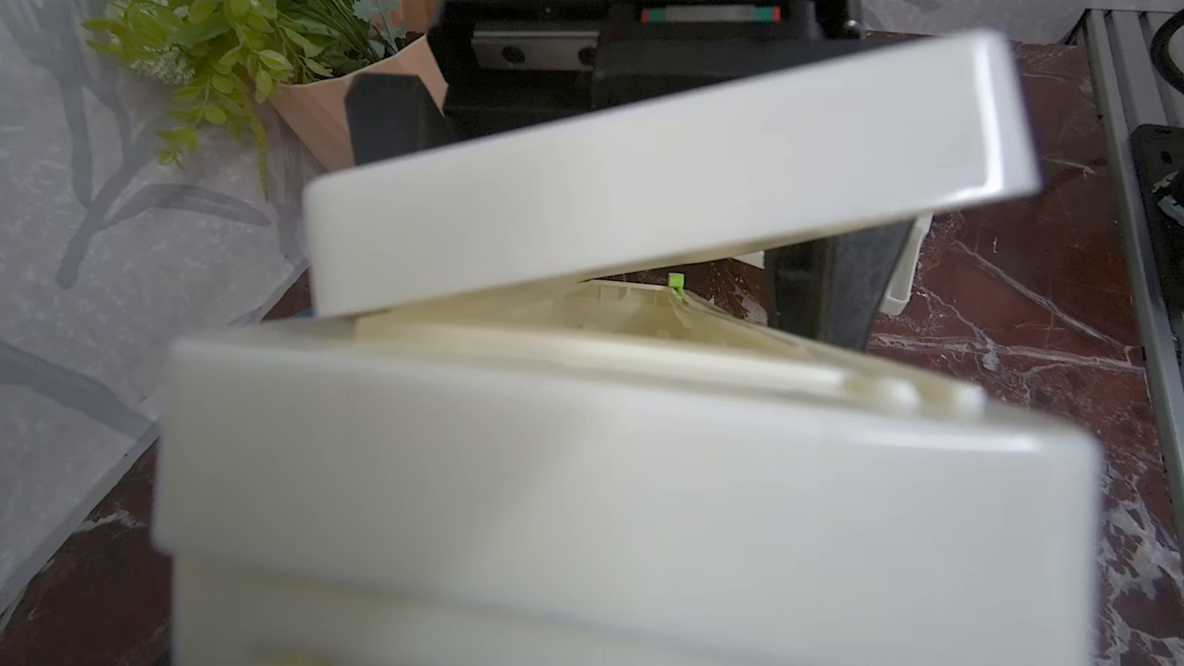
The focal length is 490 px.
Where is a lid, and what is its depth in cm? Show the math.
Pixel: (885, 135)
Edges: (648, 101), (682, 262)
Span in the image = sqrt((682 - 648)^2 + (262 - 101)^2) = 165 px
Actual span: about 1.7 cm
Distance = focal length * actual span / span in the image = 490 * 1.7 / 165 = 5.0 cm
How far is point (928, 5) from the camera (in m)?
0.644
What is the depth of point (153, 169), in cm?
42.8
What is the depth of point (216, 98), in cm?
37.7
